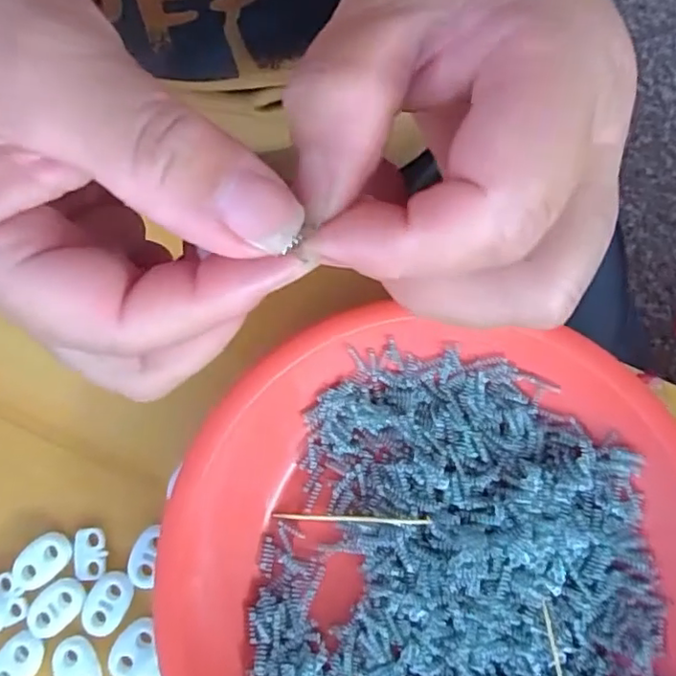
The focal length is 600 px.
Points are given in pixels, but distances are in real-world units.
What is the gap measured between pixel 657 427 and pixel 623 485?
25mm

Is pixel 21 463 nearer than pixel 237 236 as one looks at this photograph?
No

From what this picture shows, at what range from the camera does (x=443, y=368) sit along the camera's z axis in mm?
238

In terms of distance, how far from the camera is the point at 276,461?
23.5 centimetres

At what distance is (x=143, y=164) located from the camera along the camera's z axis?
0.352 feet

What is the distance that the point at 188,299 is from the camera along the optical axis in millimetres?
120

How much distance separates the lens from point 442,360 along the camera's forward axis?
23.7cm

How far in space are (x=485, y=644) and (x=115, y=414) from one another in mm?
163

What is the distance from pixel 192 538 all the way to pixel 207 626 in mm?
31

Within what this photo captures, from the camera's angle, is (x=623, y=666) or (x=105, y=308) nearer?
(x=105, y=308)

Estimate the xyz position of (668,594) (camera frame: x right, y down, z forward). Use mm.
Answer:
(116, 89, 227)

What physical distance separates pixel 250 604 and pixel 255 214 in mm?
170

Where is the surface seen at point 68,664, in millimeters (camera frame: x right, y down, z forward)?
(-99, 117, 228)

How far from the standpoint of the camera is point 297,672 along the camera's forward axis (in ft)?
0.74

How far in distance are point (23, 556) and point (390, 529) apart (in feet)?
0.45

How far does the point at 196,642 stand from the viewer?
8.53 inches

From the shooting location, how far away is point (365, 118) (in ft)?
0.37

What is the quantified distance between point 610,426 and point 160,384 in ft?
0.56

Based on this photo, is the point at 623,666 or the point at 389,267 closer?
the point at 389,267

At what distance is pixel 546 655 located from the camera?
227 millimetres

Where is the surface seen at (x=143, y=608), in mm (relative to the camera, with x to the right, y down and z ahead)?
(-74, 100, 234)
